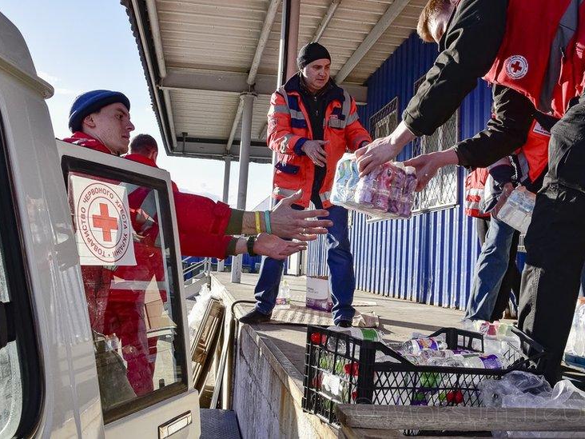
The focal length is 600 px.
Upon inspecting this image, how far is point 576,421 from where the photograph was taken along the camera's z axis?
1481 mm

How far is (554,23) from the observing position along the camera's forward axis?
2.05 meters

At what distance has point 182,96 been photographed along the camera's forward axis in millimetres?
13978

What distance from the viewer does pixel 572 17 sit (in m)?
2.03

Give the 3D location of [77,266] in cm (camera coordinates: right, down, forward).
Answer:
(-47, 10, 132)

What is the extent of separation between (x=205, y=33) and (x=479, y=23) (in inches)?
332

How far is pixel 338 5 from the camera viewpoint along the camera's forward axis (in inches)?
345

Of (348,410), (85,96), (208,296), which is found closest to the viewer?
(348,410)

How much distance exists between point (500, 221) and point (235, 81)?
8424 millimetres

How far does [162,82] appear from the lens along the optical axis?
11.5m

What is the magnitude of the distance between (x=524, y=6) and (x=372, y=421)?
58.6 inches

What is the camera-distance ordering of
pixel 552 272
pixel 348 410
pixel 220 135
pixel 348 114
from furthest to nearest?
pixel 220 135
pixel 348 114
pixel 552 272
pixel 348 410

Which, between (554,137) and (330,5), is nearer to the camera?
(554,137)

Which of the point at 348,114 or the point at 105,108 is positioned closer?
the point at 105,108

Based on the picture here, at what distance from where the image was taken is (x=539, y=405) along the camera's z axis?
161 centimetres

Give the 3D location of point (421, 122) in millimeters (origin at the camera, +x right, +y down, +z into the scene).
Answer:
(476, -357, 2234)

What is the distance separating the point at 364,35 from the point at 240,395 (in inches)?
277

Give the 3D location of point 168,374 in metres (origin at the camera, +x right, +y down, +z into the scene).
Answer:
(-0.44, 0.54, 2.11)

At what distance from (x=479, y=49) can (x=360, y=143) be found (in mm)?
2432

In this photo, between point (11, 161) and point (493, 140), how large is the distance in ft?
6.48

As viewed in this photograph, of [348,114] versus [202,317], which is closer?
[348,114]

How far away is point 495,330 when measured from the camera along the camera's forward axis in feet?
9.42

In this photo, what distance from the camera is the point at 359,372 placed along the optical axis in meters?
1.64
